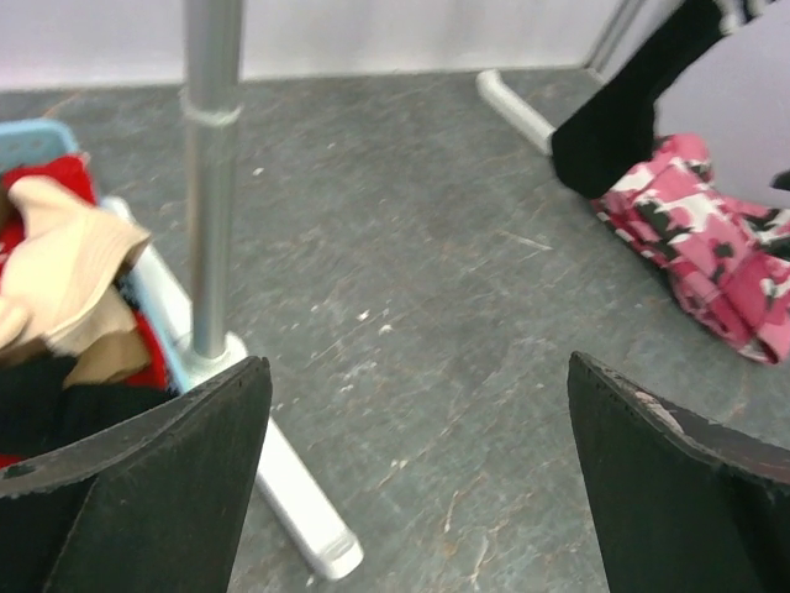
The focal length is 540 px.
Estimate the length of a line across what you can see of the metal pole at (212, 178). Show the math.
Real size ≈ 2.2 cm
Edges: (188, 178), (235, 179)
Size in the image = √((235 − 188)² + (179 − 178)²) = 47 px
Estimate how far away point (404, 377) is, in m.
0.48
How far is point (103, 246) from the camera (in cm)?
33.5
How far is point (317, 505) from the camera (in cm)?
38.1
